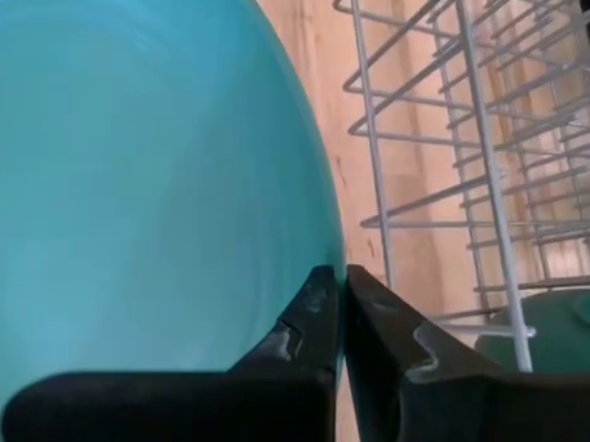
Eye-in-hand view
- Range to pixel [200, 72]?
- It's 14.2 cm away.
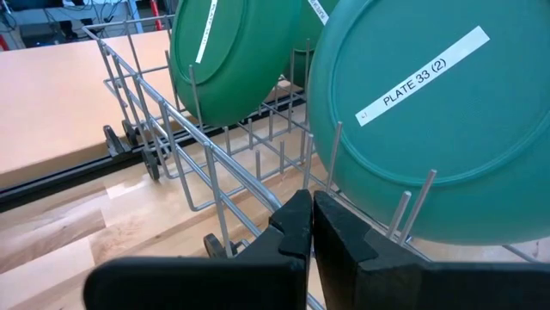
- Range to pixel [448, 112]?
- It's 17.1 cm away.
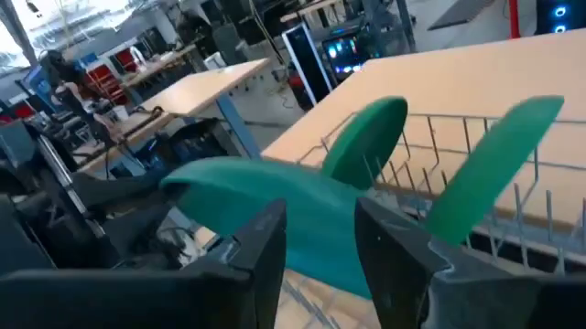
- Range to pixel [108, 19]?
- It's 464.9 cm away.
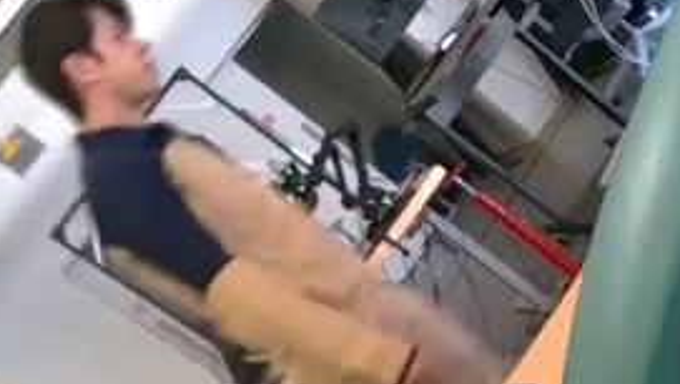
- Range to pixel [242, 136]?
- It's 369.5 cm away.
